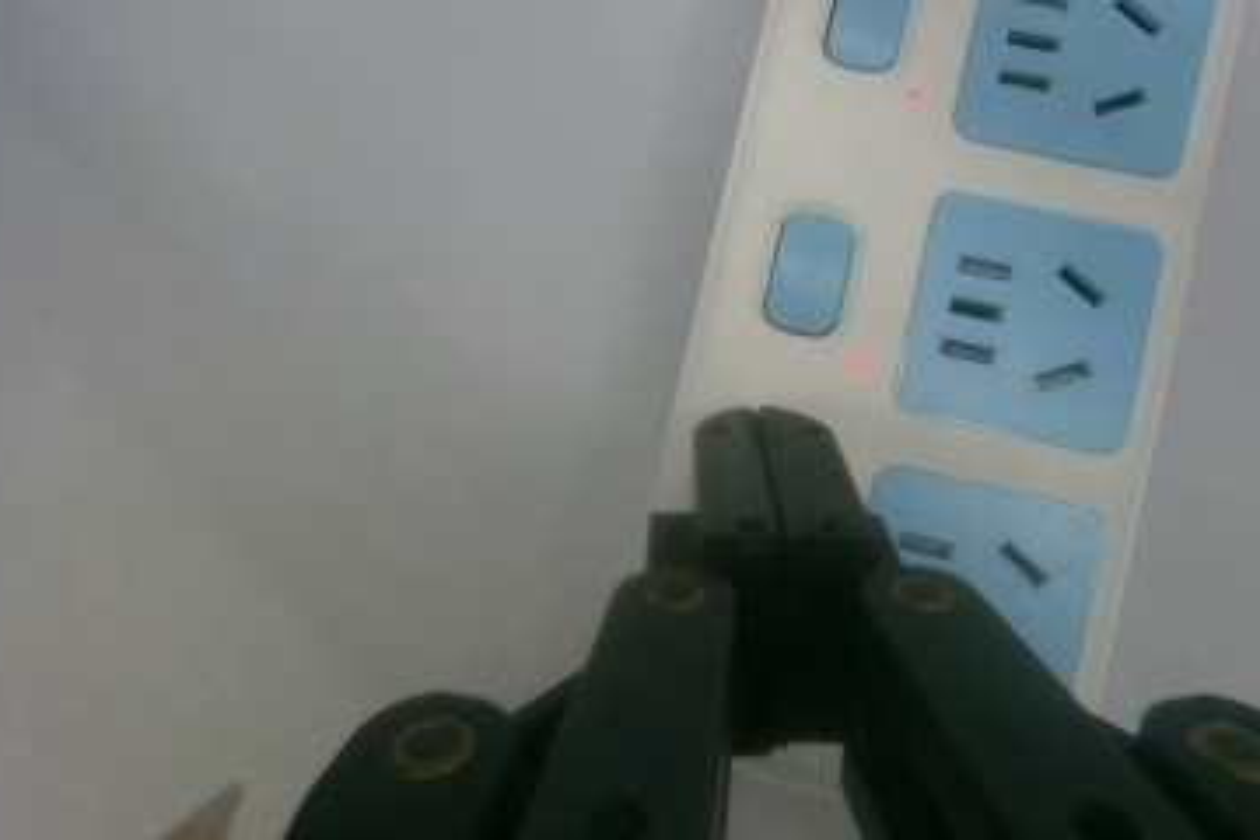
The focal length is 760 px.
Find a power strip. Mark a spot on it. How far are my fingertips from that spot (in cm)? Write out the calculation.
Where the fingertips would meet: at (748, 464), depth ≈ 11.2 cm
Power strip: at (950, 267), depth ≈ 11.6 cm
Ahead = object depth - fingertip depth = 11.6 - 11.2 = 0.4 cm
Right of the fingertips ≈ 3.1 cm
Down from the fingertips ≈ -3.0 cm
Distance = sqrt(ahead^2 + right^2 + down^2) = sqrt(0.4^2 + 3.1^2 + (-3.0)^2) = 4.3 cm
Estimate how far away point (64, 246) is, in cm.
15.2
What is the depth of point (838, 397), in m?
0.116
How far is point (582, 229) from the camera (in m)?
0.147
